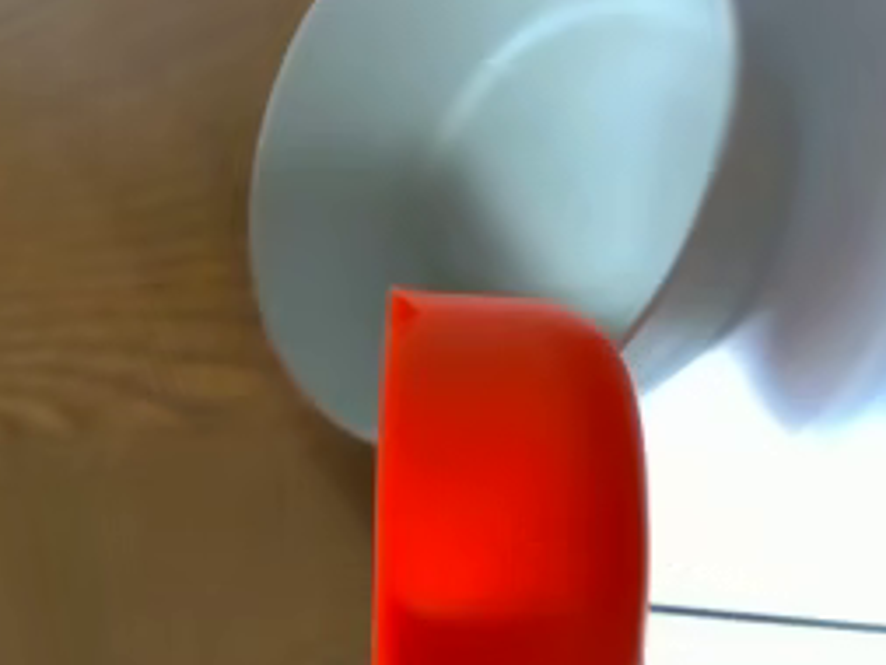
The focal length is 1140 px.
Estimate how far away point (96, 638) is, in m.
0.437
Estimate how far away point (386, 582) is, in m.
0.112
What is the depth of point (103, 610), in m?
0.435
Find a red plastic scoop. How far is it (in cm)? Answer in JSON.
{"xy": [506, 593], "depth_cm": 11.0}
